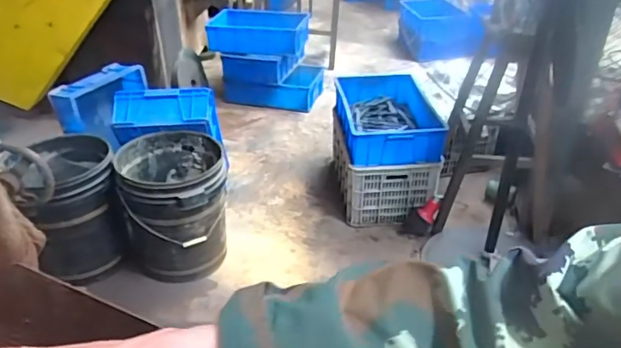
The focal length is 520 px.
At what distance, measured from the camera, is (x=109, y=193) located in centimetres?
175.5

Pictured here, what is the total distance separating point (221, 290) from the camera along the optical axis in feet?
6.131

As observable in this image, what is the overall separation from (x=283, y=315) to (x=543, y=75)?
5.328 ft

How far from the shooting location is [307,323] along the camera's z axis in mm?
325

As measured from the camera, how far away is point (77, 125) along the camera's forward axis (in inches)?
85.20

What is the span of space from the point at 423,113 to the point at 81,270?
4.961ft

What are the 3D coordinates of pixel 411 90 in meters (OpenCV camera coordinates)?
(0.460, -0.381, 2.386)

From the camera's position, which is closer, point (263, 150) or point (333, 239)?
point (333, 239)

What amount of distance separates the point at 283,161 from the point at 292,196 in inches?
13.16

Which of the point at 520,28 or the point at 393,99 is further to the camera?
the point at 393,99

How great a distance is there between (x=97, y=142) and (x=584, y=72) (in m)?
1.727

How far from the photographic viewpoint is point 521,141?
183.6 cm

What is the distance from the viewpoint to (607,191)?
1.653m

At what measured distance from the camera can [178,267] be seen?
1.811m

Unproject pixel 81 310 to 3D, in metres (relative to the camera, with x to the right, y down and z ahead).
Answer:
(-0.221, 0.132, 0.504)

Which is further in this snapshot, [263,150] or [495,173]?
[263,150]

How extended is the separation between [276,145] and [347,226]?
31.59 inches

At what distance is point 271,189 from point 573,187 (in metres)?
1.243

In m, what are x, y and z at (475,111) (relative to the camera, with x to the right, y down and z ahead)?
(0.686, -0.262, 2.177)

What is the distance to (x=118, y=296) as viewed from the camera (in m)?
1.834

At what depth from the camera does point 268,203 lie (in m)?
2.319

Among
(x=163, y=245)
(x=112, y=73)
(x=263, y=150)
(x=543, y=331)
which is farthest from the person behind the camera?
(x=263, y=150)

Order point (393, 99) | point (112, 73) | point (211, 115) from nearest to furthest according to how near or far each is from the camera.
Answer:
point (211, 115) < point (112, 73) < point (393, 99)
